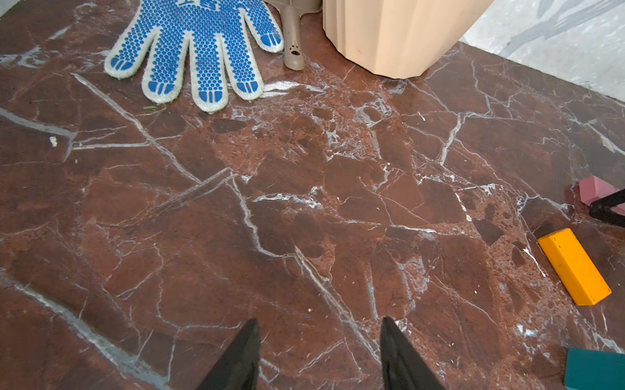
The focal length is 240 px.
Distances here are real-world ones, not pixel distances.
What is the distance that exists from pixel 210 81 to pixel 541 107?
1.352ft

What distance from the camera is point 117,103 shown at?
205 mm

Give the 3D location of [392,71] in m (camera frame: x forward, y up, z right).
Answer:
(0.268, 0.128, 0.089)

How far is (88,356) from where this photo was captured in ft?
0.47

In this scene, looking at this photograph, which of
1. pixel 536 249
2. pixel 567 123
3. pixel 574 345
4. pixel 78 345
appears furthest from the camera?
pixel 567 123

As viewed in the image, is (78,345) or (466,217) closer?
(78,345)

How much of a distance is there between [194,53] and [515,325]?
0.36m

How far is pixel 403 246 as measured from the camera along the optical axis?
204 millimetres

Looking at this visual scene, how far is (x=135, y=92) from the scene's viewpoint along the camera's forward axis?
0.21 meters

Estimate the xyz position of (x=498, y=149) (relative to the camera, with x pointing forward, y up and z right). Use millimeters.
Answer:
(272, 48, 211)

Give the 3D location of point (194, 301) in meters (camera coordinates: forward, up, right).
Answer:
(0.162, -0.064, -0.076)

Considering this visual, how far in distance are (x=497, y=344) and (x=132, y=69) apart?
0.37 meters

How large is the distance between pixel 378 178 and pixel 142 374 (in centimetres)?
20.9

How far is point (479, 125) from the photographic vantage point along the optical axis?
28.1 centimetres

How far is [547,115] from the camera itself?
31.5cm

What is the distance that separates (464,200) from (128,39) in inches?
13.49

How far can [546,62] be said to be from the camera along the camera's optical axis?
380mm

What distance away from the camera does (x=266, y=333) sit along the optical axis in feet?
0.53

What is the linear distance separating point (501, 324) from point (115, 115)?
34.8 centimetres

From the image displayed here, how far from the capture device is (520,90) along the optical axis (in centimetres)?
32.6

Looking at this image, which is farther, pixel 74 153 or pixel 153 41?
pixel 153 41

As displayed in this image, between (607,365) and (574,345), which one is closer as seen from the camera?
(607,365)

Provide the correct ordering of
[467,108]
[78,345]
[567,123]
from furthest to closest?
[567,123] → [467,108] → [78,345]
